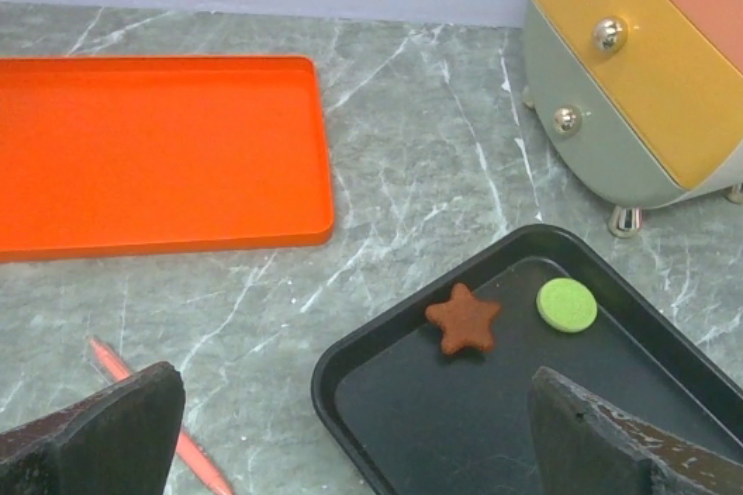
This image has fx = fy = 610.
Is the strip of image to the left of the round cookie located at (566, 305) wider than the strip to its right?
yes

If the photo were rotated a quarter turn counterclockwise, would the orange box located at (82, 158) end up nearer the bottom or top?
bottom

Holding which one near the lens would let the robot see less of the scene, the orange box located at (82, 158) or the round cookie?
the orange box

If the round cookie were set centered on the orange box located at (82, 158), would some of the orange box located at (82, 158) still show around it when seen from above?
yes

